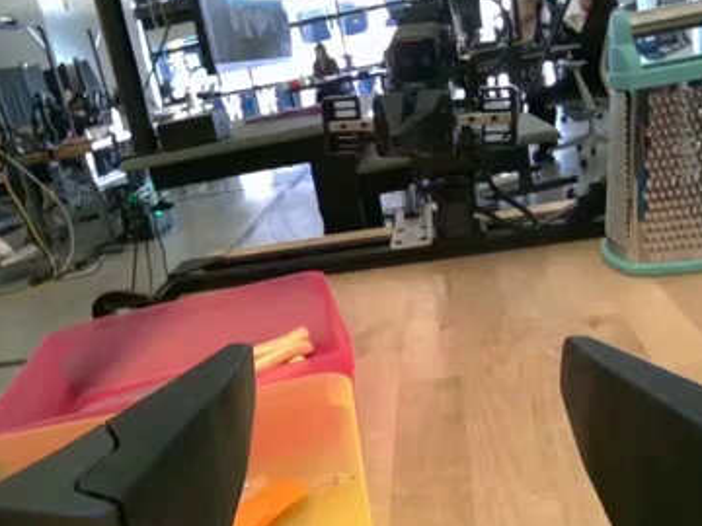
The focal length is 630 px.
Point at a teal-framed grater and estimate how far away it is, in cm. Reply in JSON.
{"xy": [687, 217], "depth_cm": 59.8}
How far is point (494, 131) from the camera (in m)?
0.577
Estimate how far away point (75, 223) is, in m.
4.756
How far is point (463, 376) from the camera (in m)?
0.492
